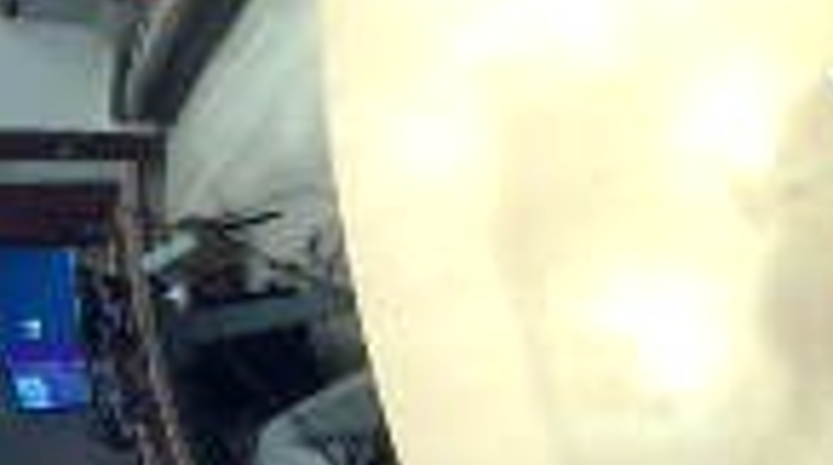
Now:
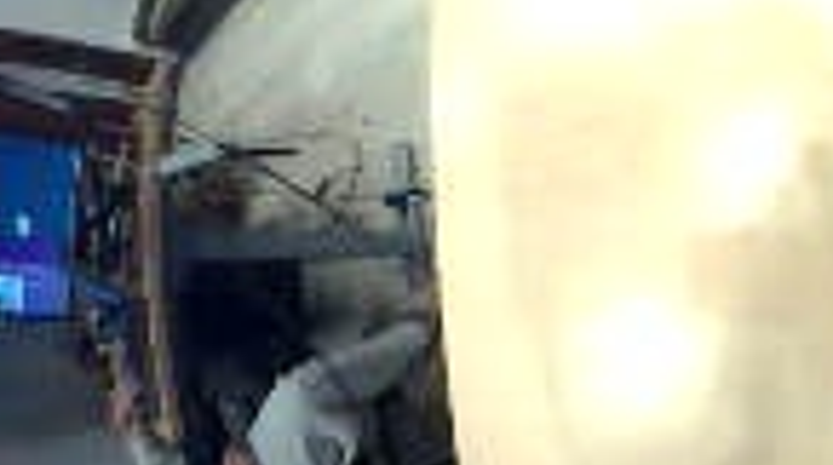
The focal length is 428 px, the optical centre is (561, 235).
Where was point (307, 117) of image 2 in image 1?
[288, 173]
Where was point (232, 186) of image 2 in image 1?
[232, 249]
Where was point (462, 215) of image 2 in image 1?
[379, 319]
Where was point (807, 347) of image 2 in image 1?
[689, 438]
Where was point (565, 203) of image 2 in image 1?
[456, 308]
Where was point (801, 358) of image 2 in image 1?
[685, 448]
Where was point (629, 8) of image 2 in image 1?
[482, 104]
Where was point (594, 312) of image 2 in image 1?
[497, 408]
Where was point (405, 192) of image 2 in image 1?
hidden
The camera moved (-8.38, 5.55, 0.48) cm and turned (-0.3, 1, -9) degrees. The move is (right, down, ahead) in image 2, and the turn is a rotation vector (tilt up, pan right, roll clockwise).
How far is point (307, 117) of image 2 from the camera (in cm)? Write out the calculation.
In image 1: (288, 173)
Lens distortion: too large to triangulate
Estimated depth ≈ 173.8 cm
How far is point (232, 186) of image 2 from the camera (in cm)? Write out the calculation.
In image 1: (232, 249)
Lens distortion: too large to triangulate
Estimated depth ≈ 192.8 cm
